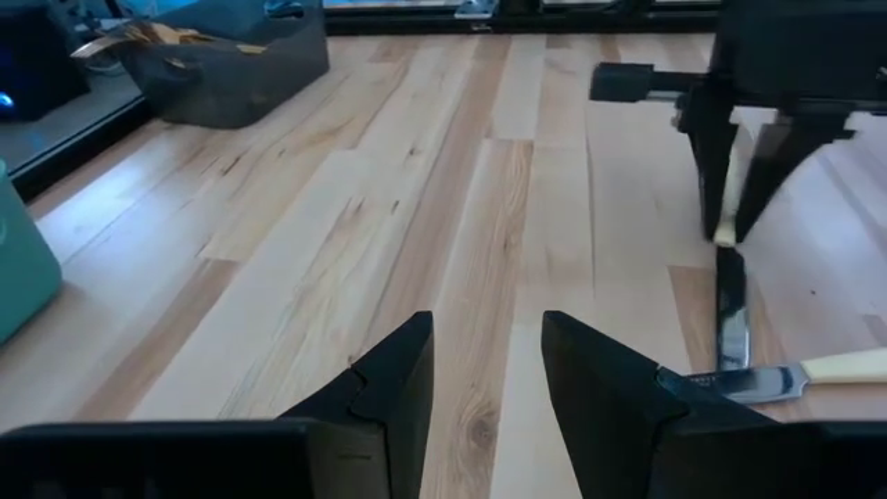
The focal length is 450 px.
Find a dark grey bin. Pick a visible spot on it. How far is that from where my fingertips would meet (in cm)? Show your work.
Where the fingertips would meet: at (489, 332), depth ≈ 11.0 cm
Dark grey bin: at (219, 92), depth ≈ 41.5 cm
Forward = object depth − fingertip depth = 41.5 − 11.0 = 30.5 cm
Right of the fingertips ≈ -22.3 cm
Down from the fingertips ≈ -17.0 cm
Straight-line distance = √(forward² + right² + down²) = √(30.5² + (-22.3)² + (-17.0)²) = 41.4 cm
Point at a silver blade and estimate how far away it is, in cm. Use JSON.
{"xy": [758, 386], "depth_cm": 20.3}
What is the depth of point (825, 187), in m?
0.311
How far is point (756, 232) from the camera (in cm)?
28.2
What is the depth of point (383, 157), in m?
0.381
